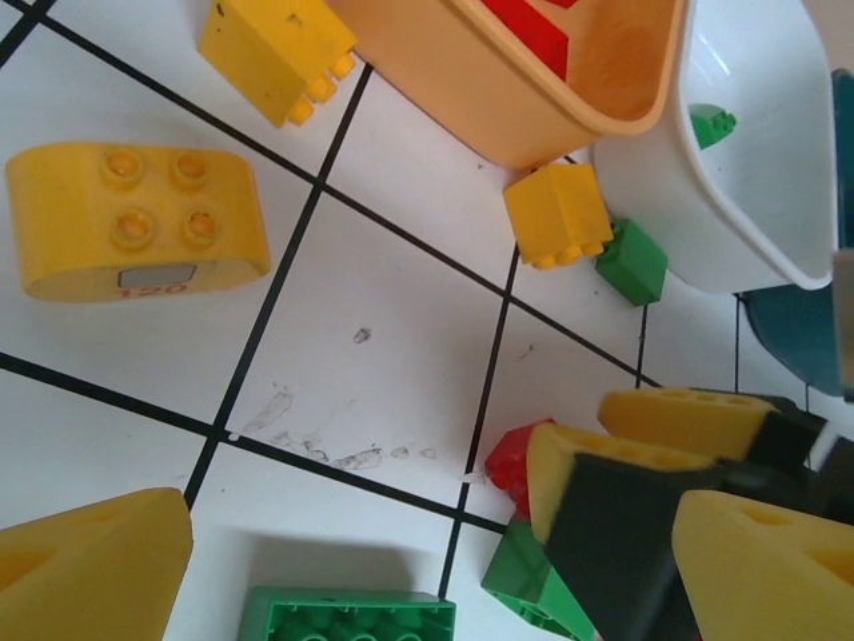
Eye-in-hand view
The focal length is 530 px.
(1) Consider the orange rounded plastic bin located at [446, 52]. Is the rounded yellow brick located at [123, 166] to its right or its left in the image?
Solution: Left
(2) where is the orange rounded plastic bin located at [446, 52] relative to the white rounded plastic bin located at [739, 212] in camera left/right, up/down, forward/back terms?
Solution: 0.145 metres left, 0.050 metres up, 0.055 metres back
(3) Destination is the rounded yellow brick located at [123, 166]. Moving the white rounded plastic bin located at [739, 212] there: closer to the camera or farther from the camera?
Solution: Closer
